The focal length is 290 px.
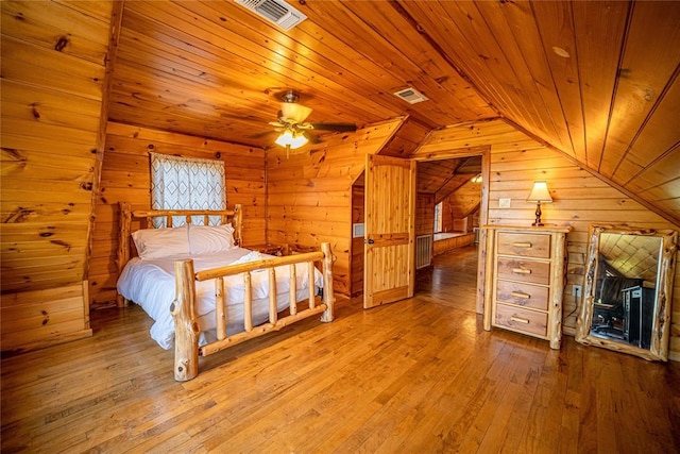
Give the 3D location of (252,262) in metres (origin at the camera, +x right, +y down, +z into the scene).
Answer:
(-0.79, 0.32, 2.59)

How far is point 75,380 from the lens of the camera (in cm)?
215

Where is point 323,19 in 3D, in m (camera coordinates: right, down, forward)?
(-0.09, -1.17, 1.62)

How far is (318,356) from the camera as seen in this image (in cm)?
250

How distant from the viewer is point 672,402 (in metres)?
1.93

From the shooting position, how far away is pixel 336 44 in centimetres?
186

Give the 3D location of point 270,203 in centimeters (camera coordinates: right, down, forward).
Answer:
(-124, -42, 513)

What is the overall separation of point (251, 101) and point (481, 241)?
115 inches

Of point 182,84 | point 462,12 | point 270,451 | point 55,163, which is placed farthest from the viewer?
point 182,84

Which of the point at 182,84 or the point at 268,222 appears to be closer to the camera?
the point at 182,84

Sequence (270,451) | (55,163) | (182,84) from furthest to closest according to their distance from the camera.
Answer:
(182,84)
(55,163)
(270,451)

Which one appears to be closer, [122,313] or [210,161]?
[122,313]

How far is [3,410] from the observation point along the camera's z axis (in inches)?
71.7

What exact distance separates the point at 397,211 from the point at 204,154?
297 centimetres

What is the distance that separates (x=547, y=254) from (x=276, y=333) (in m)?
2.73

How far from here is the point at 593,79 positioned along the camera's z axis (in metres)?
0.88

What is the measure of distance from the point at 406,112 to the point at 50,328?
413 centimetres

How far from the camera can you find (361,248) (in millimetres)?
4262

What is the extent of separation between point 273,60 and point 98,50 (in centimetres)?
101

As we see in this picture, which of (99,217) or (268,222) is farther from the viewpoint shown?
(268,222)

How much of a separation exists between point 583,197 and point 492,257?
1.04 meters

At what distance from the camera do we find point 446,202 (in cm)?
902

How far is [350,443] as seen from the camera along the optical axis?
5.24 feet
